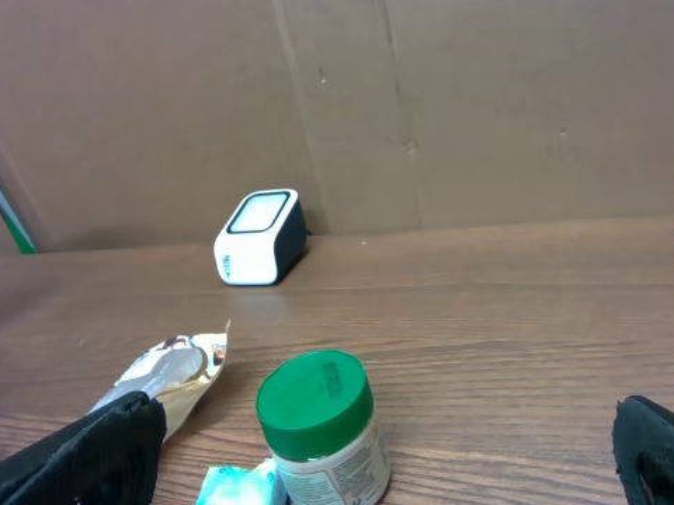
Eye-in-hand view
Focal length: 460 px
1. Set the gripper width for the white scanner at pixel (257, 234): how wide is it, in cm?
12.6
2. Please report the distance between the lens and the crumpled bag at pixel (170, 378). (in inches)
13.9
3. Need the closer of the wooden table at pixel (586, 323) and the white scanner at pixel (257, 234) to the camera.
wooden table
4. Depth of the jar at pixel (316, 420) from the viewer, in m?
0.241
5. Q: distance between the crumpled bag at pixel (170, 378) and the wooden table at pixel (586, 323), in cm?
35.1
